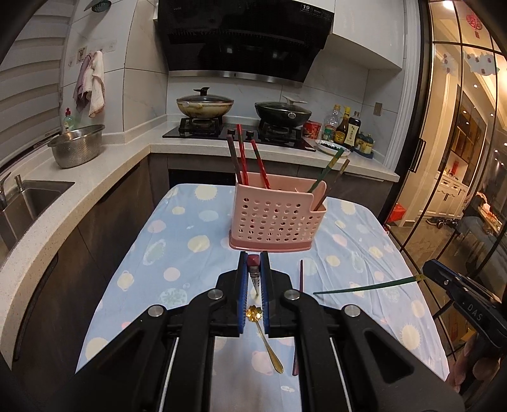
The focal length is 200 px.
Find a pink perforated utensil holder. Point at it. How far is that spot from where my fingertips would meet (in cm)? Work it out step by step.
Where the fingertips would meet: at (253, 256), depth ≈ 13.1 cm
Pink perforated utensil holder: at (277, 220), depth ≈ 36.5 cm
Ahead = object depth − fingertip depth = 36.5 − 13.1 = 23.4 cm
Right of the fingertips ≈ 4.5 cm
Down from the fingertips ≈ -0.8 cm
Straight-line distance = √(ahead² + right² + down²) = √(23.4² + 4.5² + (-0.8)²) = 23.8 cm
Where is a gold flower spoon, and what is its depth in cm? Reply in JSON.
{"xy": [274, 361], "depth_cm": 21.3}
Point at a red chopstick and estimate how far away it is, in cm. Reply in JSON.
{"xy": [253, 273], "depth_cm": 11.8}
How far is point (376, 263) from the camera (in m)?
0.406
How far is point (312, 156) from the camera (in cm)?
86.5
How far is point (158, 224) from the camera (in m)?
0.419
